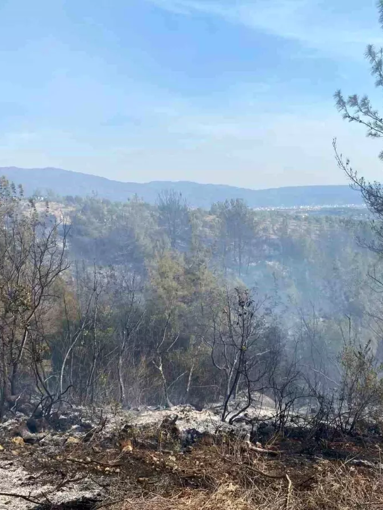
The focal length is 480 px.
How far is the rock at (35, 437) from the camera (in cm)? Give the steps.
Endpoints: (21, 434), (47, 435)
Physical size ≈ 30.7 cm
Size in pixels = √((47 - 21)² + (435 - 434)²) = 26 px
Distance = focal length × physical size / size in pixels = 480 × 30.7 / 26 = 566.8 cm
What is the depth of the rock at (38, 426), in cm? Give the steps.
Endpoints: (26, 425), (47, 425)
Physical size ≈ 28.4 cm
Size in pixels = 47 - 26 = 21 px
Distance = focal length × physical size / size in pixels = 480 × 28.4 / 21 = 649.1 cm
